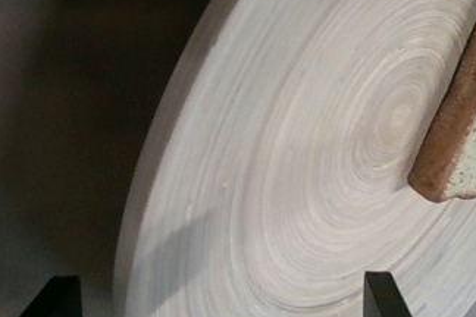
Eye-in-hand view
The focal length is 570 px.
Along the horizontal axis, is the end effector left of the plate at (298, 162)?
=> yes
Hey, if I want the gripper to keep clear of the plate at (298, 162), should it head down or up in the picture?
=> down
